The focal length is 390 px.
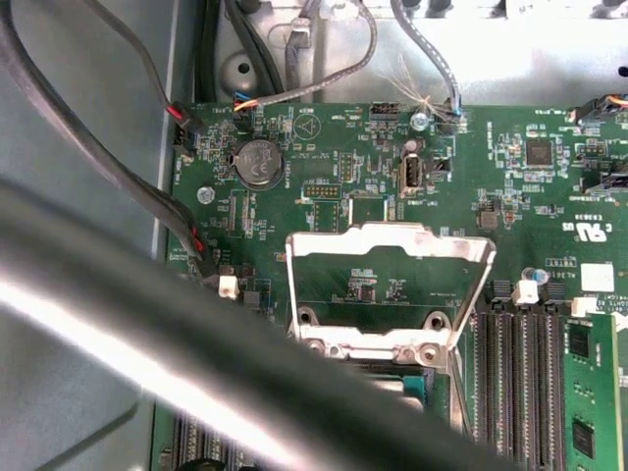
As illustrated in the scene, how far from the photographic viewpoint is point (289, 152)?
175mm

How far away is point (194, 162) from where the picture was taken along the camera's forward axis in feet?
0.579

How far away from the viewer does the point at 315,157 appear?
0.174 m

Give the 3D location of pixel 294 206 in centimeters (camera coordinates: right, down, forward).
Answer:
(-0.9, -1.5, 17.2)

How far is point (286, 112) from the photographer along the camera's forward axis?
0.177 metres

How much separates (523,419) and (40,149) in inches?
7.48

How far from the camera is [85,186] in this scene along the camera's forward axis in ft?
0.396

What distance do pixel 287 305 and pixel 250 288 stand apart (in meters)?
0.018

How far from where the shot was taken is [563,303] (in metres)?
0.149

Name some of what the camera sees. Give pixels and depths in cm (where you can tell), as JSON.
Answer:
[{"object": "cpu cover", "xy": [389, 239], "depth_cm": 11.2}, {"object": "thick blurred cable", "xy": [147, 344]}]

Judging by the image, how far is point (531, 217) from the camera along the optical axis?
0.543 ft

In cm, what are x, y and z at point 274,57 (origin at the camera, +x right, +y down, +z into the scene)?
(-2.1, -9.4, 19.8)

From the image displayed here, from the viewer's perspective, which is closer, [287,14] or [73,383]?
[73,383]

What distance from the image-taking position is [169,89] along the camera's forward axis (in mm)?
173

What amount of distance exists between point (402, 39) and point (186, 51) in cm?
10.6

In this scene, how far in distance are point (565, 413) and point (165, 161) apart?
0.641 feet

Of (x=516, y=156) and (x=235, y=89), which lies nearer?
(x=516, y=156)

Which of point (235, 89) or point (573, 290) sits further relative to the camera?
point (235, 89)
